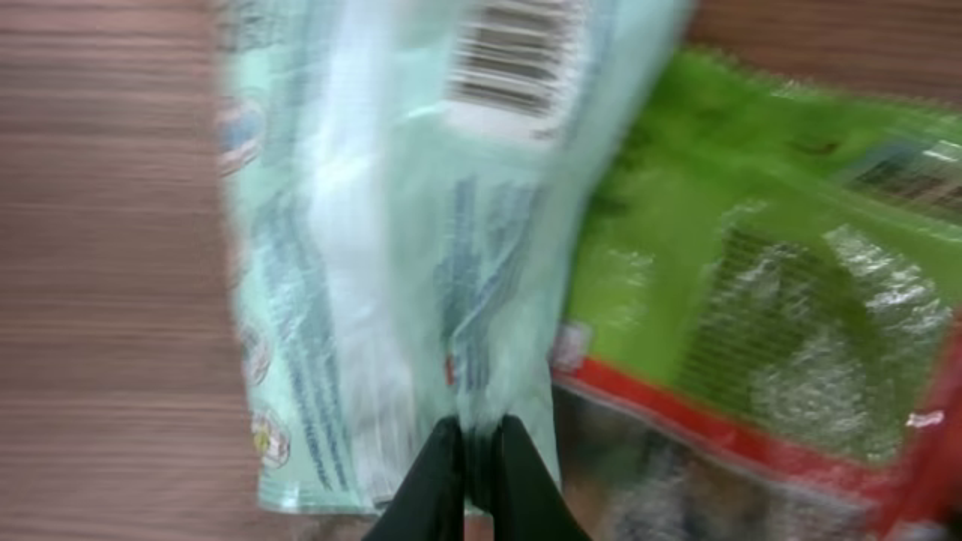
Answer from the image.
Q: Does the green packet seen at (767,293) need to move down or up in the image so that it reaches the pale mint packet seen at (426,114)?
A: Up.
Q: Lateral alignment with the pale mint packet seen at (426,114): which direction should the gripper move?
A: Left.
Q: quick check: gripper to the left of the green packet seen at (767,293)? Yes or no?
A: Yes.
Q: Does moving the gripper forward 0.8 inches result in the fingertips stopping short of the pale mint packet seen at (426,114)? Yes or no?
A: Yes.
